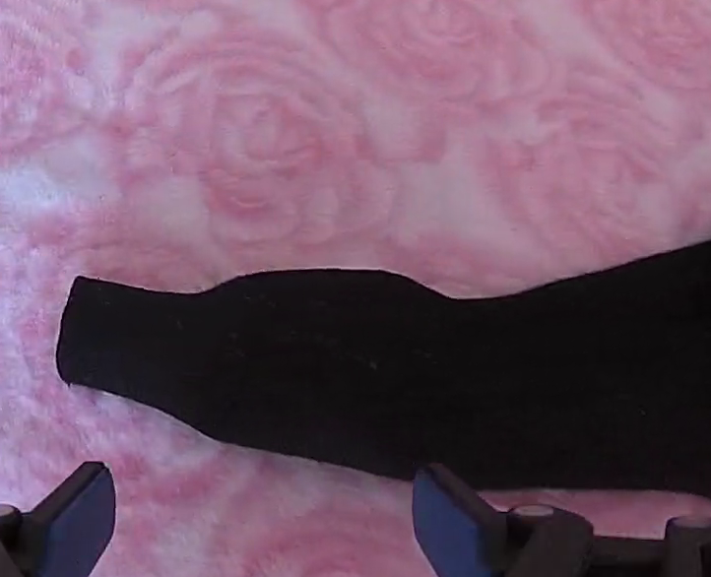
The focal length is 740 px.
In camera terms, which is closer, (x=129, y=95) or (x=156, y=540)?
(x=156, y=540)

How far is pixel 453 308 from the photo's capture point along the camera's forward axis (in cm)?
29.4

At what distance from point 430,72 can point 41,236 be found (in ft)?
0.67

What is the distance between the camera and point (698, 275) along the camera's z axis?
0.32m

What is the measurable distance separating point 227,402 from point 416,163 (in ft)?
0.47

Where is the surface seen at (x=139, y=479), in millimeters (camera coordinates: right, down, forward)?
(-81, 72, 264)

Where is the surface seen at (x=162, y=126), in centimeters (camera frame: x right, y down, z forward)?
(-8.8, -7.6, 32.8)

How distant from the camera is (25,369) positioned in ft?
0.90

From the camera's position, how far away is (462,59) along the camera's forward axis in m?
0.37

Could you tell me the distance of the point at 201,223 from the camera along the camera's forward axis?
0.31 metres

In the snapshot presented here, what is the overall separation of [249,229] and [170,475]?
0.362 feet

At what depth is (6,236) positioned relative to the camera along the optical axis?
11.65 inches

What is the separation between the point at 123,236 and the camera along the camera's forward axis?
1.003 ft

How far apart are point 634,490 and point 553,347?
69 millimetres

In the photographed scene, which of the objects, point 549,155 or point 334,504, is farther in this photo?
point 549,155

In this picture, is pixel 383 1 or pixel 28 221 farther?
pixel 383 1

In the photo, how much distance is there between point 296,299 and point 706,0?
36.7 cm

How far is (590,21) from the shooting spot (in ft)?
1.31

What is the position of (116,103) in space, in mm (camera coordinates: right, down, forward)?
(-112, -89, 331)

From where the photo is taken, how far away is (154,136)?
326mm

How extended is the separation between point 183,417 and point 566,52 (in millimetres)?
282
